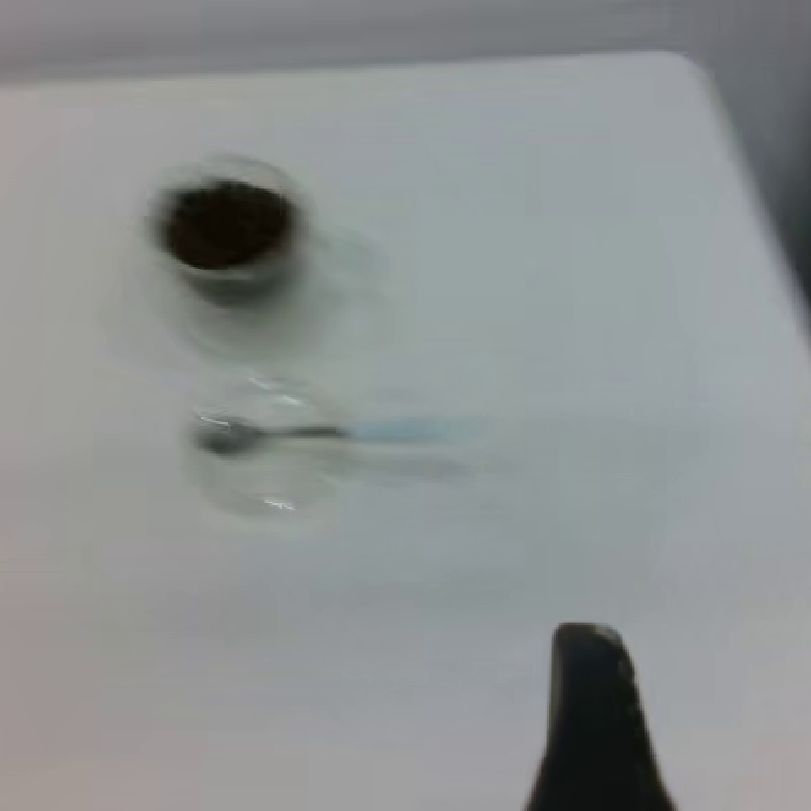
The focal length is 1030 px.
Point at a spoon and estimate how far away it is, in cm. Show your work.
Position in the image: (223, 435)
Edges: (194, 433), (450, 440)
Size in pixels = sqrt((450 - 194)^2 + (440 - 433)^2) = 256 px
True size: about 10.7 cm
Distance = focal length * true size / size in pixels = 1030 * 10.7 / 256 = 43.1 cm
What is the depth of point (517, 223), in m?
0.49
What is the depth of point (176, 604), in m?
0.39
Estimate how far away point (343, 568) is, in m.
0.40
